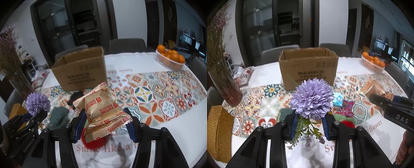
What's the distance between the purple fabric pompon flower at pixel (312, 98) and the spot at (323, 85)? Answer: Around 0.9 inches.
The spot at (323, 85) is less than 6.2 inches from camera, true? Answer: Yep.
Order the purple fabric pompon flower at pixel (312, 98) and the brown cardboard box at pixel (308, 68) by distance to the camera: which is closest? Answer: The purple fabric pompon flower.
Depth reading at the spot at (306, 54)? Answer: Around 15.3 inches.
How far off is the spot at (348, 105) from whoever took this picture? Answer: Around 10.3 inches.
Range to the spot at (331, 145)? Answer: Around 7.5 inches.
How far away from the viewer does the spot at (374, 82) sit? Answer: Around 5.1 inches.
What's the z-distance of the spot at (317, 155) from the camera? Answer: Around 6.7 inches.
